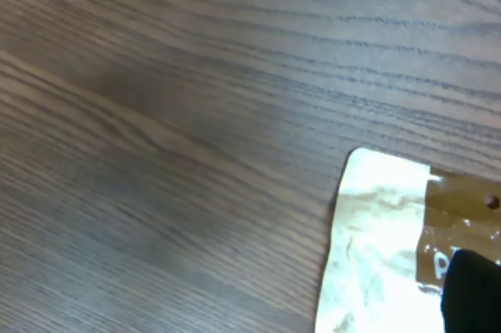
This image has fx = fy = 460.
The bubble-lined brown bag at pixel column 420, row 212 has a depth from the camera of 248 mm.
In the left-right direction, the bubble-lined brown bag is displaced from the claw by 123 mm right.
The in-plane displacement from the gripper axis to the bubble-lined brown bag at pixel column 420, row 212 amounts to 123 mm right and 84 mm down.
